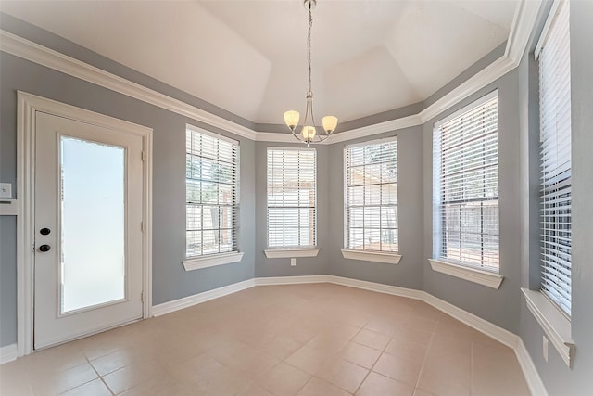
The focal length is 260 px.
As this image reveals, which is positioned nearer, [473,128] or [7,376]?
[7,376]

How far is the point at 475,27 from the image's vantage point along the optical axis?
2.50 metres

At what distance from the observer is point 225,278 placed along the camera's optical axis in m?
3.94

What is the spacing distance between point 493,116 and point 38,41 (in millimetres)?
4326

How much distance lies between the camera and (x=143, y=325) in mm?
2828

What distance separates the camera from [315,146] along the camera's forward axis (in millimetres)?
4645

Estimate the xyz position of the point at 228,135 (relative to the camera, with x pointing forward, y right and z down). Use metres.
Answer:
(4.07, -1.07, -0.97)

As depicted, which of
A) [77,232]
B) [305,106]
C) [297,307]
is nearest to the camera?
[77,232]

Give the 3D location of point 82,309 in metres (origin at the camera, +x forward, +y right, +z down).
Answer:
(2.53, -2.08, 1.08)

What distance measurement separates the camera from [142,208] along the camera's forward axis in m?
2.99

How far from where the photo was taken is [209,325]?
2.85 metres

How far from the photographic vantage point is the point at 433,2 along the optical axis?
2.53 metres

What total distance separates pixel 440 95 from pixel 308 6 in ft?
6.46

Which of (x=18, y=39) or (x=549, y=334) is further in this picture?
(x=18, y=39)

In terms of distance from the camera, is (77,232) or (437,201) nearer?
(77,232)

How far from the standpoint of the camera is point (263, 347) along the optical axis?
7.74 ft

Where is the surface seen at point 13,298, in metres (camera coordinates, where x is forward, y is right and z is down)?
(2.16, -2.35, 0.83)

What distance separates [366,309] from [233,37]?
12.2 ft

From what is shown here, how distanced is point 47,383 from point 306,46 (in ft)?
13.2

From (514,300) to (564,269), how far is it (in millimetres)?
1011

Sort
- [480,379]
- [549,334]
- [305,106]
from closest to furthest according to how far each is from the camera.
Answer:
[549,334], [480,379], [305,106]

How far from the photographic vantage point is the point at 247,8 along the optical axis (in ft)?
8.88

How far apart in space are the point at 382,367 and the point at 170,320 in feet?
7.53
